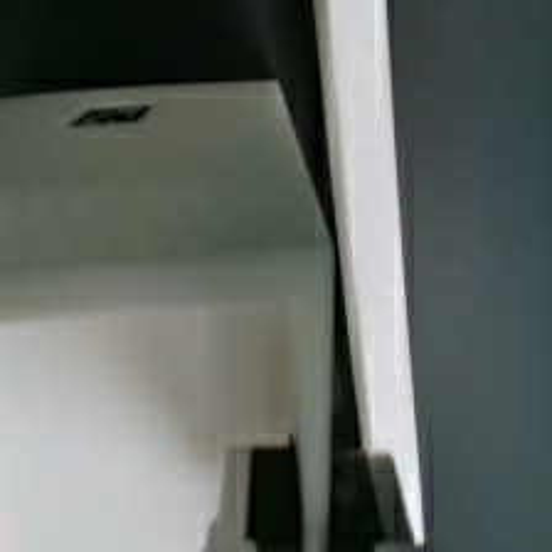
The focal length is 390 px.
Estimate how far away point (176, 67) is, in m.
0.17
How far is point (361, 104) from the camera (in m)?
0.15
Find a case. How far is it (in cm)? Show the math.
Location: (365, 247)
Edges: (344, 272), (403, 268)
Size in pixels = sqrt((403 - 344)**2 + (272 - 268)**2) = 59 px
True size ~ 2.5 cm
Distance = focal length * true size / size in pixels = 390 * 2.5 / 59 = 16.5 cm
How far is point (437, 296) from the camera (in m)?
0.20
